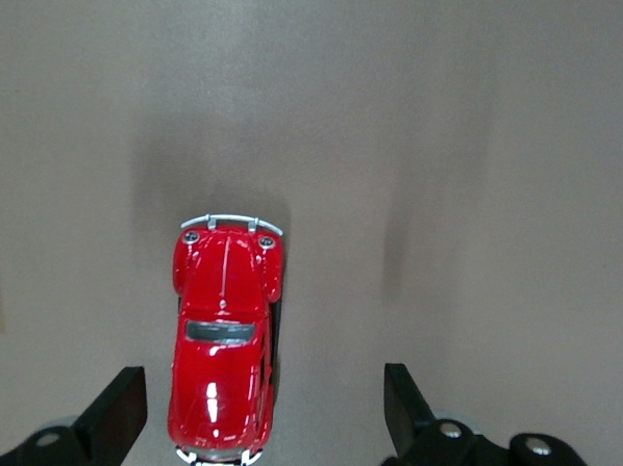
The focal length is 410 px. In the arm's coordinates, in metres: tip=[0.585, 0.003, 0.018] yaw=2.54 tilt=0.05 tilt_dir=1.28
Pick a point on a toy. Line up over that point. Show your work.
Toy: at (222, 346)
Spot straight below the gripper: (267, 373)
Error right in the image ≈ -0.016 m
Error up in the image ≈ 0.016 m
Image right, in the arm's axes = (cos(yaw), sin(yaw)) = (cos(2.54), sin(2.54)) = (-0.824, 0.566)
Image up, in the arm's axes = (-sin(yaw), cos(yaw)) = (-0.566, -0.824)
Move = error right × image right + error up × image up = -0.016 × (-0.824, 0.566) + 0.016 × (-0.566, -0.824) = (0.004, -0.022) m
New position = tip + move = (0.585, 0.003) + (0.004, -0.022) = (0.589, -0.019) m
Distance to move = √(0.004² + (-0.022)²) = 0.022 m
Already lined up (within 0.02 m)? 0.022 ≥ 0.02, so no
